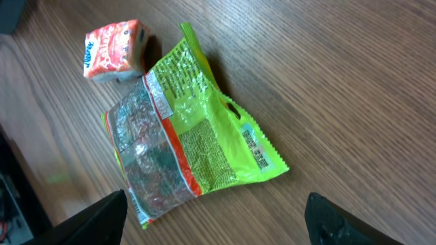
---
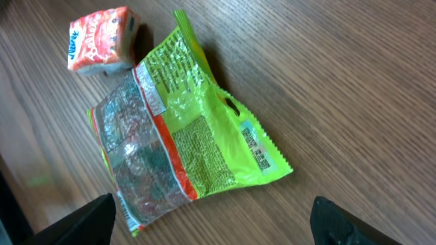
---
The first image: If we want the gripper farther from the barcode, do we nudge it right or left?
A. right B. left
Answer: A
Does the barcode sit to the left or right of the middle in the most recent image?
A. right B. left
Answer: B
